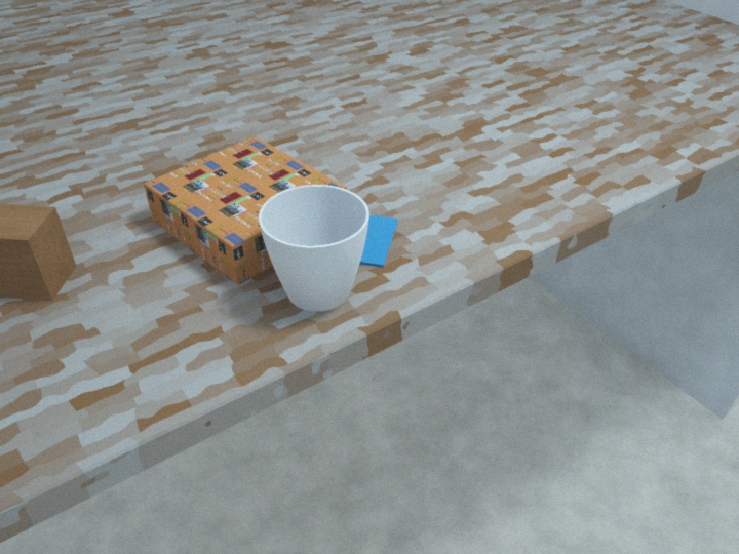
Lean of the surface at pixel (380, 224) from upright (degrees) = 90
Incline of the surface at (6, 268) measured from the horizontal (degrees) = 90
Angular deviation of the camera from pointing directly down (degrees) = 50
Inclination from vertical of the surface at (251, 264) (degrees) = 0
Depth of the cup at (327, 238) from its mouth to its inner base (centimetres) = 7.6
